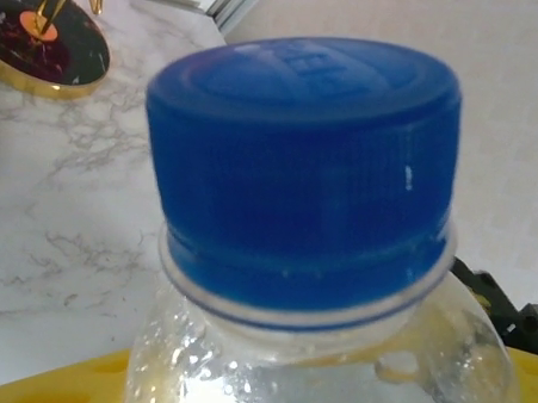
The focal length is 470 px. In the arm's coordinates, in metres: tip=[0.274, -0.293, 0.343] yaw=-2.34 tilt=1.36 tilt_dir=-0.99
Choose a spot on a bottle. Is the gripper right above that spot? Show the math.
Bottle: pixel (317, 370)
Going straight down, the gripper lands: below the picture
Gap right in the picture: about -0.019 m
Gap up in the picture: about -0.013 m (measured in the arm's xy plane; from this camera angle, the point appears above the landing spot)
Picture right, in the arm's axes = (cos(yaw), sin(yaw)) = (cos(-2.34), sin(-2.34)) = (-0.696, -0.718)
Picture up, in the arm's axes = (-sin(yaw), cos(yaw)) = (0.718, -0.696)
Move = gap right * picture right + gap up * picture up = -0.019 * (-0.696, -0.718) + (-0.013) * (0.718, -0.696) = (0.004, 0.023) m
Goal = tip + move = (0.274, -0.293) + (0.004, 0.023) = (0.278, -0.270) m
Distance to move = sqrt(0.004^2 + 0.023^2) = 0.023 m
Lined up (within 0.02 m)? 0.023 >= 0.02, so no
